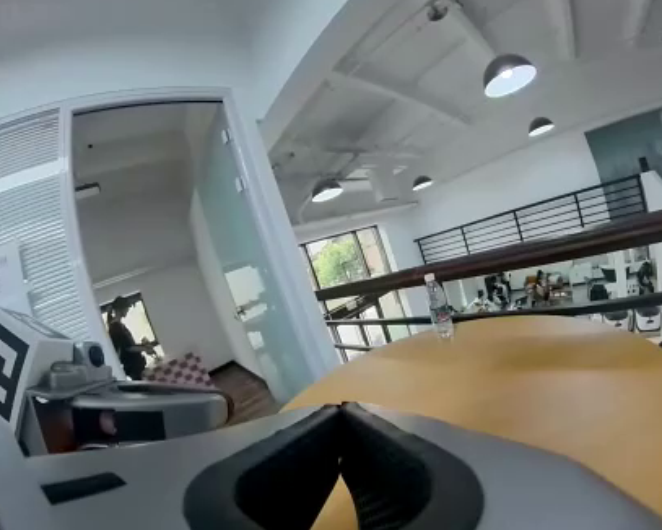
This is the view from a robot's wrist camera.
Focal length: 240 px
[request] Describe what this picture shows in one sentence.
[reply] A tilted view past a black and grey gripper shows a wooden table with a clear plastic bottle on it, beside a dark railing in a bright, white-walled interior, with an open doorway on the left where a person stands in the room beyond.
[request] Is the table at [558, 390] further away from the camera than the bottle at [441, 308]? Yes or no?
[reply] no
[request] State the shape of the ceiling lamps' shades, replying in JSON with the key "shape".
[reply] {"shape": "dome"}
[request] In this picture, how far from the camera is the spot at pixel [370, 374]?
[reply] ~723 mm
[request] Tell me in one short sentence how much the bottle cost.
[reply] The photo doesn't show the bottle's price, so I can't tell.
